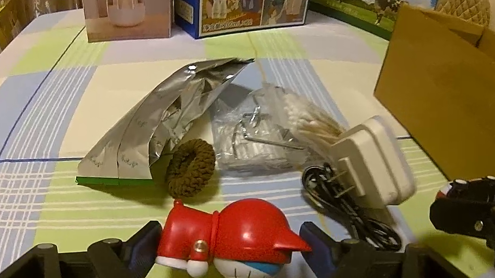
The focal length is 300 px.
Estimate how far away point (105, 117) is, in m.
0.290
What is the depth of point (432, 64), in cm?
25.1
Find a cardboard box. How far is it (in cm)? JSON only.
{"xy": [484, 111], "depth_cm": 19.8}
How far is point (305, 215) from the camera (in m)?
0.223
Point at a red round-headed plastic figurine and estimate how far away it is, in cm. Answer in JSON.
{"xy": [248, 239], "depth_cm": 12.6}
